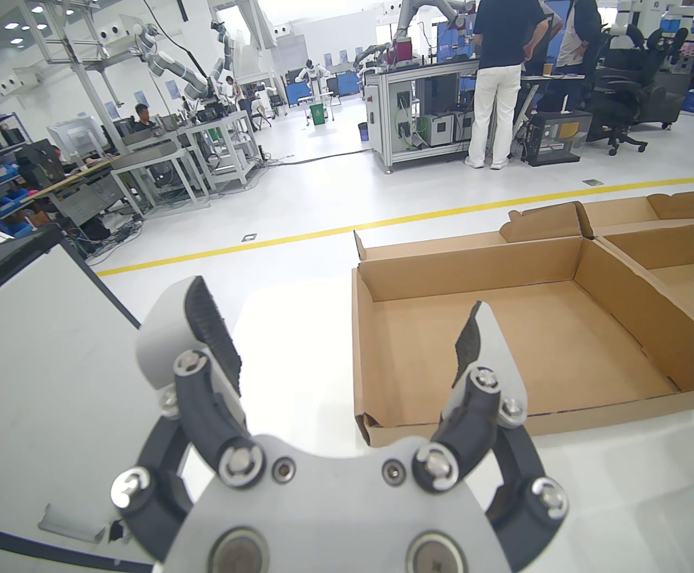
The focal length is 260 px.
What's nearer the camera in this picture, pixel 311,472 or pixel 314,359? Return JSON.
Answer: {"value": "pixel 311,472"}
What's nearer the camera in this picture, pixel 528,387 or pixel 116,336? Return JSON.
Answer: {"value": "pixel 528,387"}
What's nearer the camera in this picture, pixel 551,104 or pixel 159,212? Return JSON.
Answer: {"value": "pixel 551,104"}
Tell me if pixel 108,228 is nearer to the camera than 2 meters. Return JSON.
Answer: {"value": false}
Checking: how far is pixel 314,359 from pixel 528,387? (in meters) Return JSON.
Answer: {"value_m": 0.247}
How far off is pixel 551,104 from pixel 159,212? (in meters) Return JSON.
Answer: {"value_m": 4.617}
